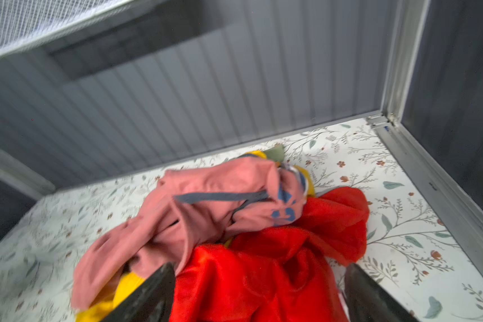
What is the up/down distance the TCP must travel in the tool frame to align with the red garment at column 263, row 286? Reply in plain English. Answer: To bring the jaws onto the red garment at column 263, row 286 vertically in the wrist view, the gripper should travel 8.1 cm down.
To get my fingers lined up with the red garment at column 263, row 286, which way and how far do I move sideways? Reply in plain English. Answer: Lining my fingers up with the red garment at column 263, row 286 takes a sideways move of 0.4 cm right.
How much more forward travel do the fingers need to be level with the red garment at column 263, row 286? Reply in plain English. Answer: Only counting the approach direction, the red garment at column 263, row 286 is forward of the fingertip plane by 4.4 cm.
